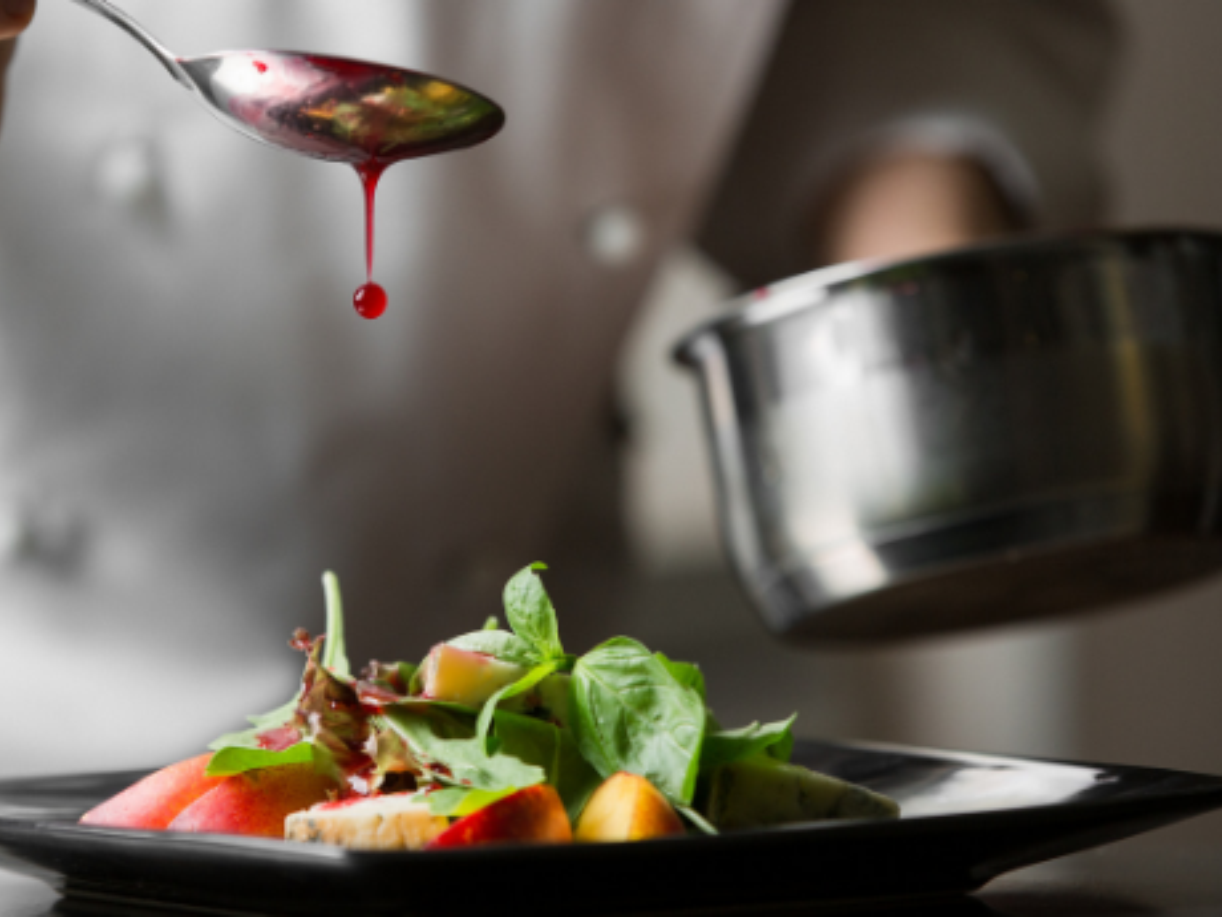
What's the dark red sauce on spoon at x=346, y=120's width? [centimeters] 6.7 centimeters.
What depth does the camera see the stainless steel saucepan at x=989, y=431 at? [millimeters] 543 millimeters.
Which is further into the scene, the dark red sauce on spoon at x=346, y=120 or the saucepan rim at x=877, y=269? The saucepan rim.
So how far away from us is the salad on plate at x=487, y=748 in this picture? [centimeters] 37.1 centimeters.
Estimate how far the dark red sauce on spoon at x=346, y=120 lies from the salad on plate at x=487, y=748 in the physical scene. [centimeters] 14.5 centimeters.
